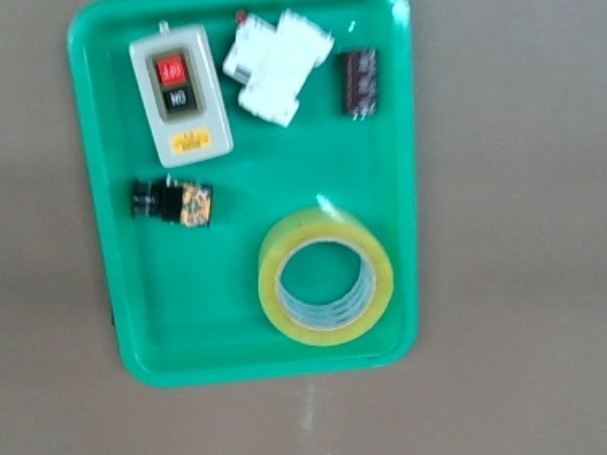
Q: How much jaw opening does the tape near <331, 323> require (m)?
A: 0.110 m.
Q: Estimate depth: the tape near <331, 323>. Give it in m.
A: 0.538 m.
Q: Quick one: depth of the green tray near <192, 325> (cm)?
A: 58.0 cm.
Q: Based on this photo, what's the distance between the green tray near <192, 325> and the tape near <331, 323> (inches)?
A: 5.1 in.
